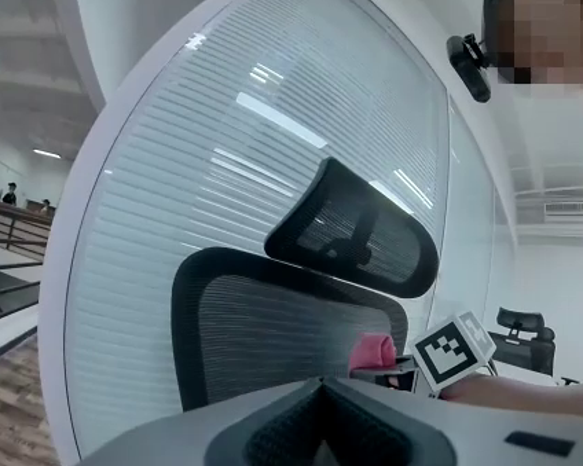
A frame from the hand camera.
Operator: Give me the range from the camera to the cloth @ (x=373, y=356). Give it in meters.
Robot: Roughly 0.261m
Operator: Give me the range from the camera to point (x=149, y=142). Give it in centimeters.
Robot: Roughly 33.3cm
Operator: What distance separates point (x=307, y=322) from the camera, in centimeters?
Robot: Roughly 34.4cm
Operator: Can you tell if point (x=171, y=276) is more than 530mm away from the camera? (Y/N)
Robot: N
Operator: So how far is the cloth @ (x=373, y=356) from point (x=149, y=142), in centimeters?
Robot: Roughly 51.8cm
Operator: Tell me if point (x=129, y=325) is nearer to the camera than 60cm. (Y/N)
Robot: Y
